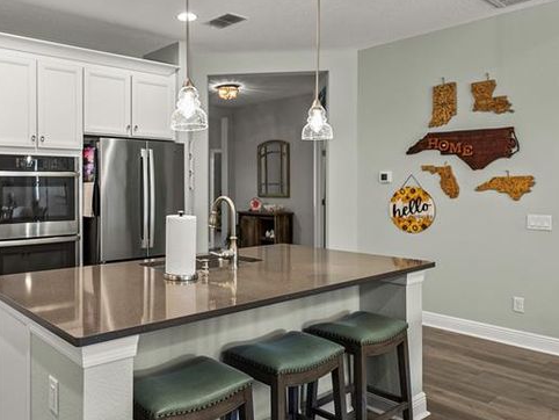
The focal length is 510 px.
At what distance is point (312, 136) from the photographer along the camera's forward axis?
3096mm

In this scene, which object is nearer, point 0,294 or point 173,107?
point 0,294

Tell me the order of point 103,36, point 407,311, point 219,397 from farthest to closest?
point 103,36 > point 407,311 > point 219,397

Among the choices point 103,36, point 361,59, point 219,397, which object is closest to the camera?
point 219,397

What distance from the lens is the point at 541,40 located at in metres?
4.51

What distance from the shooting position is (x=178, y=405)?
1.74 meters

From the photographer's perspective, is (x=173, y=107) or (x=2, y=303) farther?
(x=173, y=107)

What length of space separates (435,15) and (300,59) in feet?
4.51

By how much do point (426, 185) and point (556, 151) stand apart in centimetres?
104

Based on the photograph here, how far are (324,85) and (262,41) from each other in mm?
1059

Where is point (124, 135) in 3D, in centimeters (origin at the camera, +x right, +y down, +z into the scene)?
(-143, -69, 445)

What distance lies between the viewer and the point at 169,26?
440 cm

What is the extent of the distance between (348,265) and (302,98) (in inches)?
237

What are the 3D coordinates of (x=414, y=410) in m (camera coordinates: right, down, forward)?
(0.75, 1.16, 3.17)

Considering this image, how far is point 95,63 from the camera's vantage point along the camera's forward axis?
423cm

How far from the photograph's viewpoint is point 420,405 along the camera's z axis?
3.21 m

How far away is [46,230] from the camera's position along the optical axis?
12.7 ft

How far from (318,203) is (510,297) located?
194 cm

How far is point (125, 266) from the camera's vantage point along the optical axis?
267 cm

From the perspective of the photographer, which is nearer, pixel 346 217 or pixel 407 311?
pixel 407 311

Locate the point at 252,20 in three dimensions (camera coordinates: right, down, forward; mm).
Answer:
(-259, -1624, 4355)

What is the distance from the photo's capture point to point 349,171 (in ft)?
18.2

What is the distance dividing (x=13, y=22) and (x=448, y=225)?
4297 millimetres
